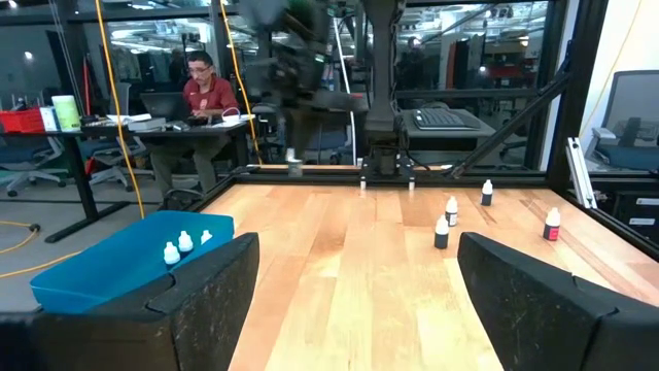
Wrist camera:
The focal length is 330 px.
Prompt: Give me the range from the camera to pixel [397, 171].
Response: 0.758 meters

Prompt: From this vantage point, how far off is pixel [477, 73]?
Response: 2.754 meters

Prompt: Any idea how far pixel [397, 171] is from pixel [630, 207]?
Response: 0.473 meters

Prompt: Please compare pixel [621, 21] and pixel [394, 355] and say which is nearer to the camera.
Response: Pixel [394, 355]

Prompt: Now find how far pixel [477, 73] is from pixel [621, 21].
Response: 1.387 meters

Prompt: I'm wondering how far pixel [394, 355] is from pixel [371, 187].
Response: 0.473 meters

